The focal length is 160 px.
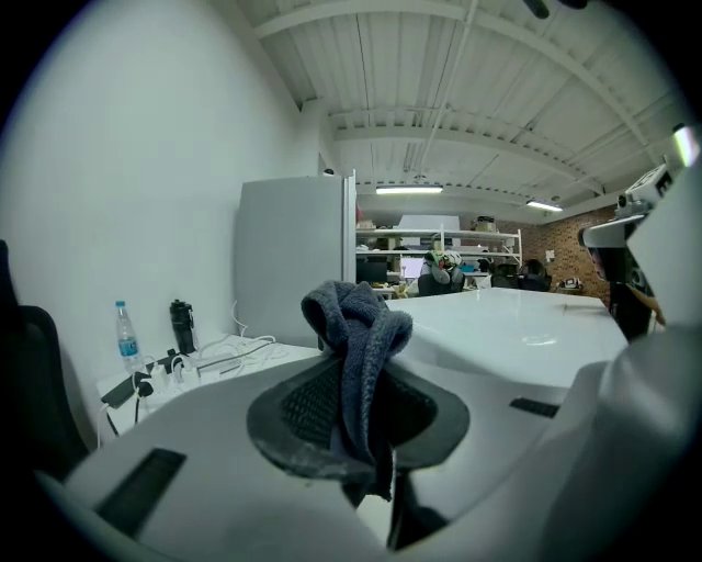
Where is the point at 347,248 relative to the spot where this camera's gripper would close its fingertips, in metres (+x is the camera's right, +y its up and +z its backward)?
(-0.029, 0.167, -0.581)

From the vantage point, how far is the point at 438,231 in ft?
9.852

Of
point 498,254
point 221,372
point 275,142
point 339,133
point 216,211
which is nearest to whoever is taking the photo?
point 221,372

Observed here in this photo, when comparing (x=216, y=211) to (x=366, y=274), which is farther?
(x=366, y=274)

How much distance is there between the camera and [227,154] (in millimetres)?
624

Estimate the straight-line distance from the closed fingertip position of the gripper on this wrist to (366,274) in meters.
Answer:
2.942

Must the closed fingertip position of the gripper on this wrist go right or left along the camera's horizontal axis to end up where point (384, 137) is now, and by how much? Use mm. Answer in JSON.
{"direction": "right", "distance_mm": 394}

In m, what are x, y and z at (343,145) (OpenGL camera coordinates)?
(-0.115, 1.800, -1.953)

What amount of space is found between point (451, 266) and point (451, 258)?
69mm

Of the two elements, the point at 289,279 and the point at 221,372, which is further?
the point at 289,279

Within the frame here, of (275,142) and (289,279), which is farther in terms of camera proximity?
(275,142)

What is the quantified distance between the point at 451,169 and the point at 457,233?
124.5 cm

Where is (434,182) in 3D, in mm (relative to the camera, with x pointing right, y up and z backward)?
(1766, 1988, -3074)

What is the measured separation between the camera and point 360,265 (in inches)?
120.21

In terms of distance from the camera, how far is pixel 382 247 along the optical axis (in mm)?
3880

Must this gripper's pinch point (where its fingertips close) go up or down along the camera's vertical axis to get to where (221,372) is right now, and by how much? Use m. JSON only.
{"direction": "down", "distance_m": 0.243}

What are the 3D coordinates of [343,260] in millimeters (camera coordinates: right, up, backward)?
(-35, 63, -693)

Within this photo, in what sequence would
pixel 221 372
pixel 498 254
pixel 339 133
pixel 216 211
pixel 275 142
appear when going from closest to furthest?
1. pixel 221 372
2. pixel 216 211
3. pixel 275 142
4. pixel 339 133
5. pixel 498 254

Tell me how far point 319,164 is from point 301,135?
0.366 meters

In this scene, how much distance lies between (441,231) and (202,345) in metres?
3.603

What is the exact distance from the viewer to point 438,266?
1.438 m

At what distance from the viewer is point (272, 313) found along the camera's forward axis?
27.18 inches

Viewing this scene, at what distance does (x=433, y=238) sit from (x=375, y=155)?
2094 mm

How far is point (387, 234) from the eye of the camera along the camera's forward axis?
3.335m

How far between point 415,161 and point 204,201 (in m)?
3.005

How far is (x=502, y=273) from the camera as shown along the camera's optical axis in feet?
6.406

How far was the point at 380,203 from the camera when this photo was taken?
3552 mm
